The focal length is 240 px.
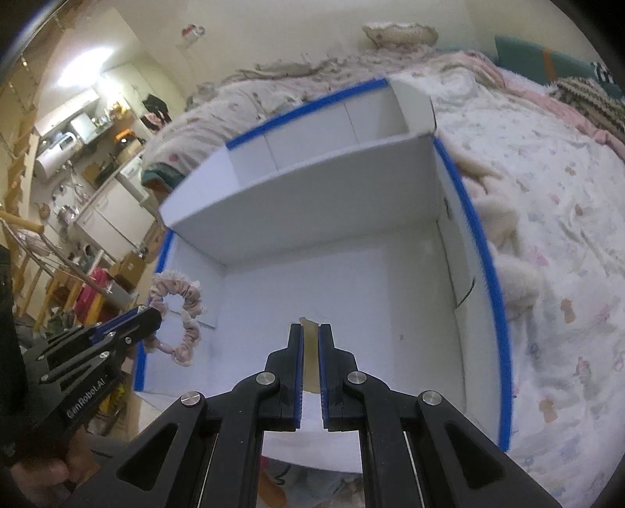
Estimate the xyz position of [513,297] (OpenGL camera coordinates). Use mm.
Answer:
(186, -24, -162)

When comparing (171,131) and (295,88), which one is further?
(295,88)

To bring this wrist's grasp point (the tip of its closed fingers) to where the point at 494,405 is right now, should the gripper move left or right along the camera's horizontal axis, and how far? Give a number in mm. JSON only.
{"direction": "right", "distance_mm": 100}

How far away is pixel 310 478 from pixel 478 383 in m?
0.153

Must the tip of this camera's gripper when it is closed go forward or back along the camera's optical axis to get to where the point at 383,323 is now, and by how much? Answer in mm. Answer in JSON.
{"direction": "forward", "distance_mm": 107}

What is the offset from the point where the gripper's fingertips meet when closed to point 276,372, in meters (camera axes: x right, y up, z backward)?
(-0.014, -0.002, 0.045)

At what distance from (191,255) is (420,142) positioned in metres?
0.318

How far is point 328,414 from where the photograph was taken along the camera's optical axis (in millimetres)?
64

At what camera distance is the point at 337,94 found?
1.082 ft

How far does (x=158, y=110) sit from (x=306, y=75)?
2.515 metres

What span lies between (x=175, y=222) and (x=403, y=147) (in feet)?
0.922

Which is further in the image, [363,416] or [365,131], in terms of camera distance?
[365,131]

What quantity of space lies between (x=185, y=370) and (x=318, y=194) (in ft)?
0.905

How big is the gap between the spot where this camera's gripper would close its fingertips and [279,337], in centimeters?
16.4

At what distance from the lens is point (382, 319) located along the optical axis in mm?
239

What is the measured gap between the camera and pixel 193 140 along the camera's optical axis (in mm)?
527

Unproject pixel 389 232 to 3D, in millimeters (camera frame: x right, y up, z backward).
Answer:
(94, 47, -275)

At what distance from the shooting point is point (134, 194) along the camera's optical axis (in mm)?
2118

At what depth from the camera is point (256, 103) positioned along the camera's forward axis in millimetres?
860

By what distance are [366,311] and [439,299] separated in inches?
3.10

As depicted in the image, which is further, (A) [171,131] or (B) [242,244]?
(A) [171,131]

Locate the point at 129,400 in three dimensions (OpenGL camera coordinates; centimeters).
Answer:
(-105.8, -75.3, -94.9)

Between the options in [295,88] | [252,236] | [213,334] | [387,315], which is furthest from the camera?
[295,88]

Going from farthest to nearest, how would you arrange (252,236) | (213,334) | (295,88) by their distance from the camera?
(295,88) > (213,334) > (252,236)

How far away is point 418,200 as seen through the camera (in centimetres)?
22.7

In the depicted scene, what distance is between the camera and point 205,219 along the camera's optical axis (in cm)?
27.3

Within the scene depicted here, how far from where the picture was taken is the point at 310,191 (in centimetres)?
23.1
